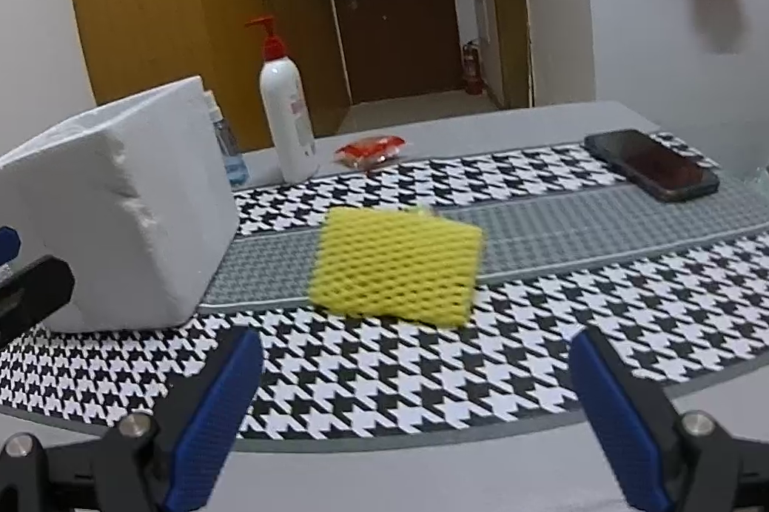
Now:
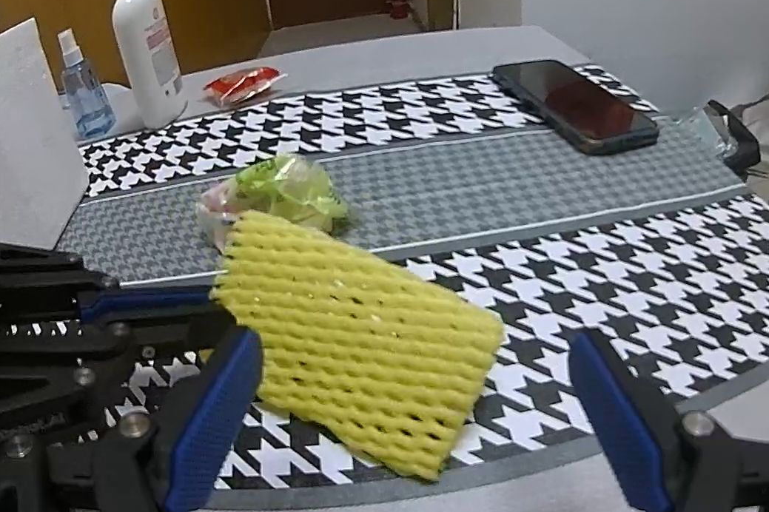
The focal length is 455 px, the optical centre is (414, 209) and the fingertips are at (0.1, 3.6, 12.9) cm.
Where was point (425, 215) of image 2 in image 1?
[548, 248]
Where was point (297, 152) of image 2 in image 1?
[435, 205]
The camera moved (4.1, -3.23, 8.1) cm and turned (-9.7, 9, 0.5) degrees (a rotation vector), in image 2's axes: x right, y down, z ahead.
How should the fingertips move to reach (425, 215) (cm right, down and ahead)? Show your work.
Match in image 1: (548, 248)
Lens distortion: too large to triangulate
Depth by eye ~ 26.6 cm
Right of the camera = (x - centre x) * depth / focal length = (425 - 414) * 26.6 / 455 = 0.6 cm
Down from the camera = (y - centre y) * depth / focal length = (215 - 209) * 26.6 / 455 = 0.4 cm
Offset = (right, down, depth) - fingertips = (0.6, 0.4, 26.6) - (0.1, 3.6, 12.9) = (0.5, -3.2, 13.7) cm
Between the fingers? no
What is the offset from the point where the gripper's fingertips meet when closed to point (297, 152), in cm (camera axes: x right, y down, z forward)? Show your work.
Match in image 1: (435, 205)
Lens distortion: small
Corrected for the turn = (435, 205) rotated by (9.7, -9, -0.5) degrees = (363, 127)
Parallax in x = 363 - 297 = 66 px
Pixels from centre = 363 - 414 = -51 px
Depth = (focal length * move right - pixels from centre * move ahead) / parallax = (455 * 4.1 - (-51) * 8.1) / 66 = (1865.5 - (-413.1)) / 66 = 2278.6 / 66 = 34.5 cm
Right of the camera ~ -9.2 cm
Down from the camera ~ -4.4 cm
Offset = (right, down, depth) - fingertips = (-9.2, -4.4, 34.5) - (0.1, 3.6, 12.9) = (-9.3, -8.0, 21.6) cm
Between the fingers? no
